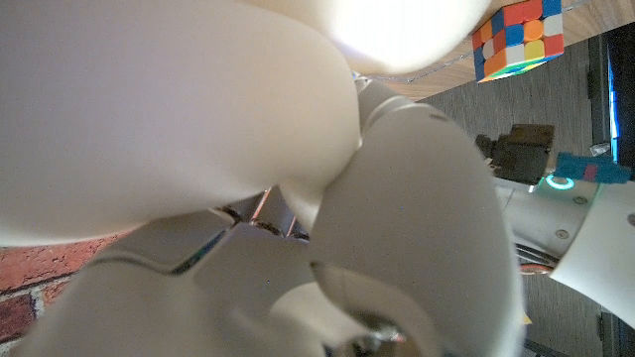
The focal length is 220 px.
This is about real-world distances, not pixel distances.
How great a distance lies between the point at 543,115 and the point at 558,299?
1152mm

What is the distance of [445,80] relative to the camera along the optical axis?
0.472m

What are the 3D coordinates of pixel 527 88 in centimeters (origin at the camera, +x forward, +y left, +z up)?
(148.9, -138.5, 60.8)

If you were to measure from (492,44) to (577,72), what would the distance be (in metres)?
2.028

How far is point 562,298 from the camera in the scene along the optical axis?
58.66 inches

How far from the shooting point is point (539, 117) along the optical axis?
4.838 ft

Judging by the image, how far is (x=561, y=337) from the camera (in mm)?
1486

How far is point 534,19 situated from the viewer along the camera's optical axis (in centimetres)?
22.6

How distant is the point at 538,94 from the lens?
148.2cm

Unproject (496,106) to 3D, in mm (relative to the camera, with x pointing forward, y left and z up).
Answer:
(1506, -1191, 502)

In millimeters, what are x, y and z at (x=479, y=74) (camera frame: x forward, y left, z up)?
(280, -200, 130)

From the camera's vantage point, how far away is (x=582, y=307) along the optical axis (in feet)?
4.844

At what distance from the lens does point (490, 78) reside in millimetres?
271

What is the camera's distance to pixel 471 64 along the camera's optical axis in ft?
1.298
